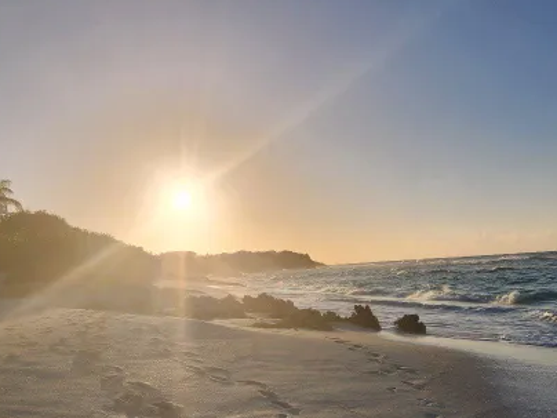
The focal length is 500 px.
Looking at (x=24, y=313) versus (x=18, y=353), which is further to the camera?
(x=24, y=313)

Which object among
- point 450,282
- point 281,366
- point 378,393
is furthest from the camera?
point 450,282

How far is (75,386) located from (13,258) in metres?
12.5

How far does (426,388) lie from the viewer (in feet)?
20.3

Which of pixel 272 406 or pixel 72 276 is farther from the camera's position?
pixel 72 276

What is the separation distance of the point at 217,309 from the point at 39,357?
27.8 feet

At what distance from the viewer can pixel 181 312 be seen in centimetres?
1305

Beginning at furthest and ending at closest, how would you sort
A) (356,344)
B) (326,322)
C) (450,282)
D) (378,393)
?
(450,282), (326,322), (356,344), (378,393)

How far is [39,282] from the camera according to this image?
15402mm

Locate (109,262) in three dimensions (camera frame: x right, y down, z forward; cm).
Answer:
(-815, 263, 2350)

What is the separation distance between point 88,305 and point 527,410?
10.5 m

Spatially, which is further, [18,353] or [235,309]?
[235,309]

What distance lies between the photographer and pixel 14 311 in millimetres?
10214

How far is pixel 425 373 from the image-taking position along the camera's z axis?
7.05m

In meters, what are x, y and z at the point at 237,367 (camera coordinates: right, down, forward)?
(-0.54, 2.12, 6.47)

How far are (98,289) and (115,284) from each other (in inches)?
60.3

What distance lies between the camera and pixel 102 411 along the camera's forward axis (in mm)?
4216

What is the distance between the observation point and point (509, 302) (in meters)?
20.7

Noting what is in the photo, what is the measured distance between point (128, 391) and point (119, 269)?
20.3 m

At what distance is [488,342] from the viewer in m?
11.1

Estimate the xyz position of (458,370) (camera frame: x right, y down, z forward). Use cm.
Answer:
(264, 240, 741)

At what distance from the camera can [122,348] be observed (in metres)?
6.91

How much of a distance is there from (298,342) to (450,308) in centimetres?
1231
